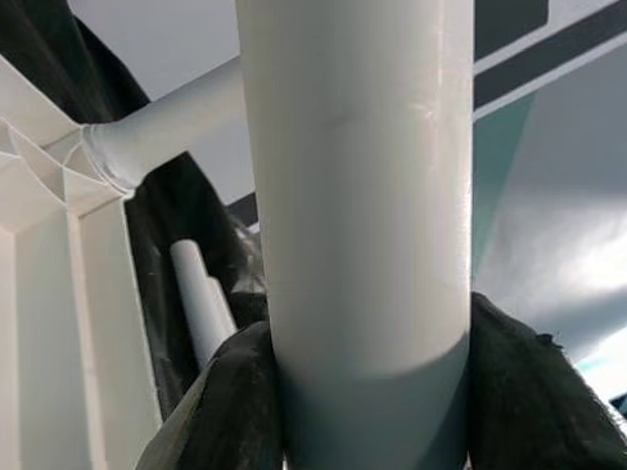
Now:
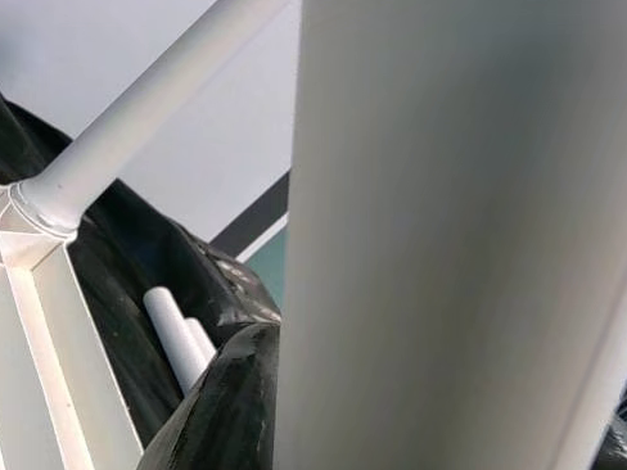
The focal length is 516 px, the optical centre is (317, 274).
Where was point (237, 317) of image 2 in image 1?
[251, 287]
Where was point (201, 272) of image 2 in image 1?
[227, 235]
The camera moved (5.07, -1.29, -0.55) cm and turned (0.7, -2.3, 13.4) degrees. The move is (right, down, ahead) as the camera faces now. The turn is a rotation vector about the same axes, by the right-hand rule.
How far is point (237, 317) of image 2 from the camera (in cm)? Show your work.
Same point in image 1: (251, 287)
Lens distortion: small
Corrected for the turn = (251, 287) rotated by (-0.7, 2.3, -13.4) degrees = (277, 306)
Disparity in x = 277 − 237 = 40 px
Pixels from centre = 277 − 317 = -40 px
Depth = (focal length × move right − pixels from centre × move ahead) ÷ disparity = (516 × 5.07 − (-40) × (-0.55)) ÷ 40 = (2616.12 − 22) ÷ 40 = 2594.12 ÷ 40 = 64.9 cm
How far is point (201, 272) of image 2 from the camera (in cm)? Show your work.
Same point in image 1: (227, 235)
Lens distortion: small
Corrected for the turn = (227, 235) rotated by (-0.7, 2.3, -13.4) degrees = (242, 261)
Disparity in x = 242 − 201 = 41 px
Pixels from centre = 242 − 317 = -75 px
Depth = (focal length × move right − pixels from centre × move ahead) ÷ disparity = (516 × 5.07 − (-75) × (-0.55)) ÷ 41 = (2616.12 − 41.25) ÷ 41 = 2574.87 ÷ 41 = 62.8 cm
